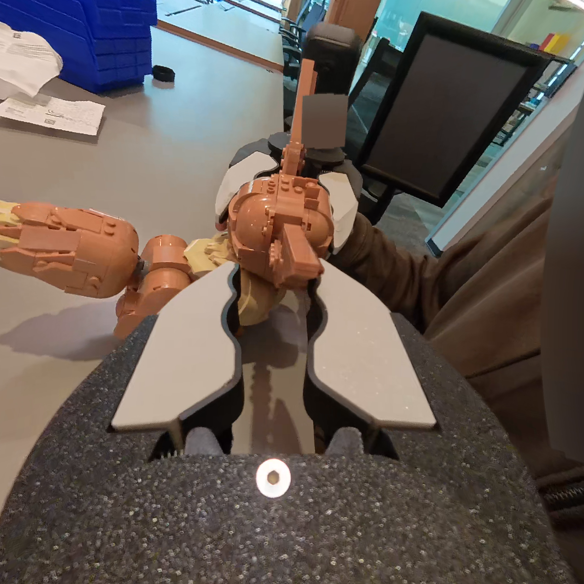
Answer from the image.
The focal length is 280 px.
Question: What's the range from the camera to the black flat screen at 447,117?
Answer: 0.62 meters.

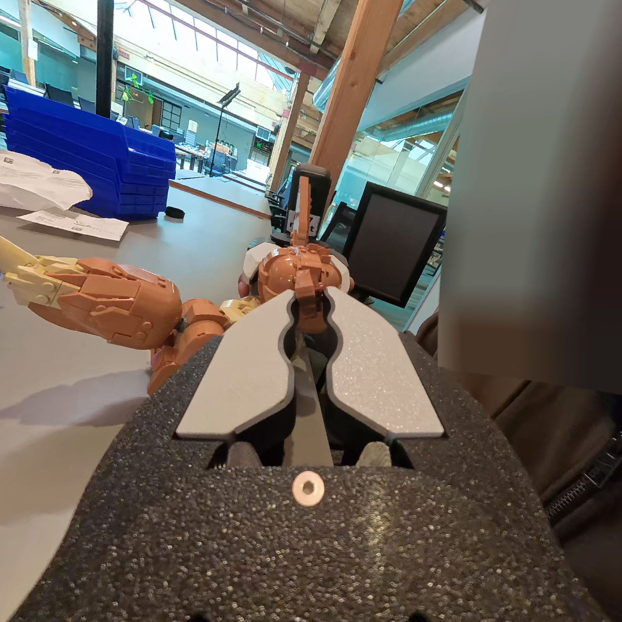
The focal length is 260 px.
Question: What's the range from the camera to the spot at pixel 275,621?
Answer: 0.04 meters.

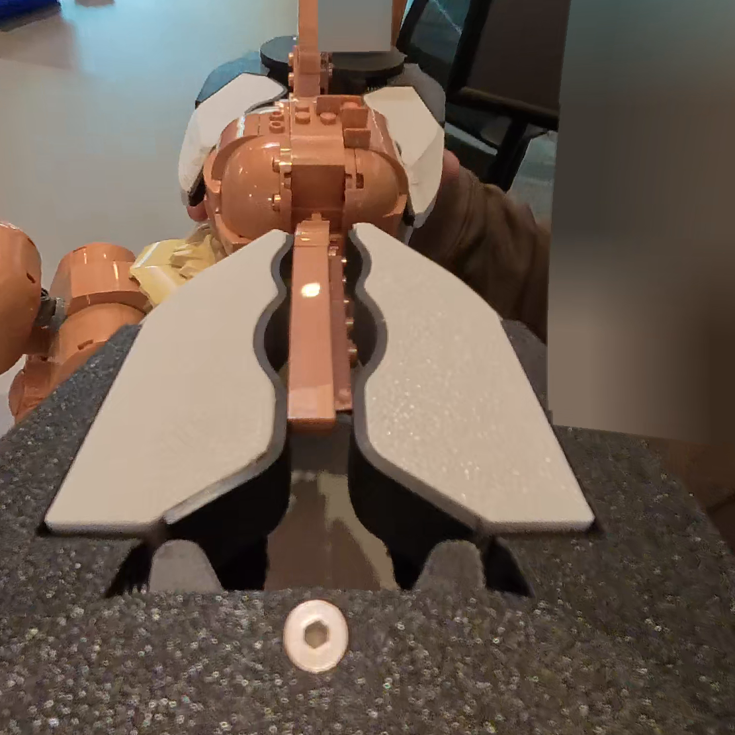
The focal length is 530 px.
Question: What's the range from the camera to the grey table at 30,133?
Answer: 0.34 meters.

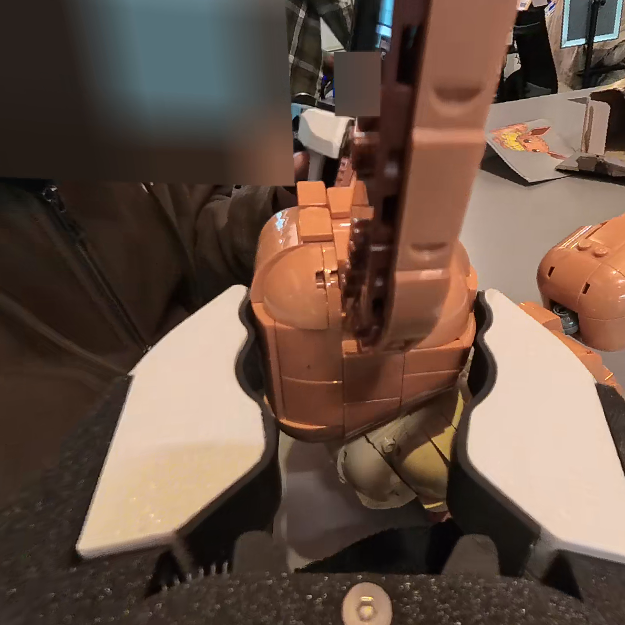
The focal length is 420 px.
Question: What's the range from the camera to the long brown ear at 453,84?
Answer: 0.06 meters.

